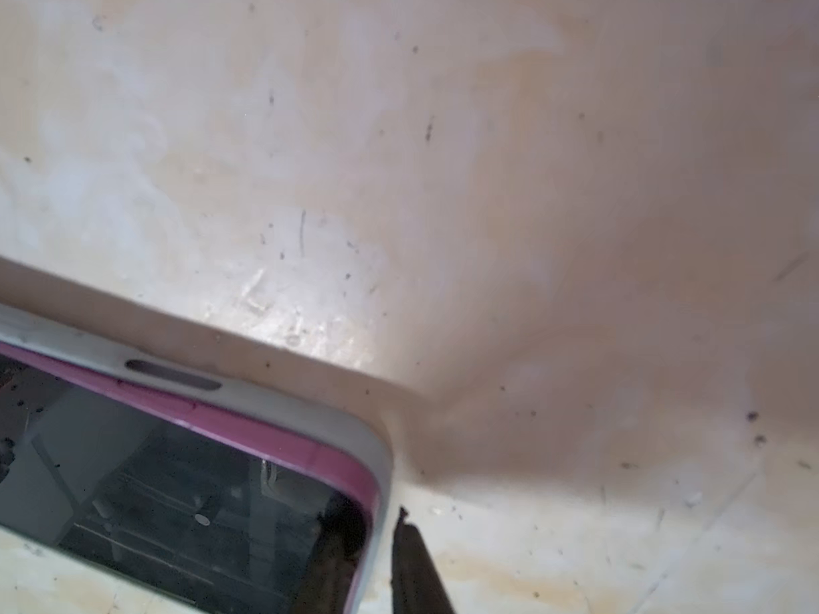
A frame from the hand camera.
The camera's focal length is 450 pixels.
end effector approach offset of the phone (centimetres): 2
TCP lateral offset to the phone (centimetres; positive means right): -5
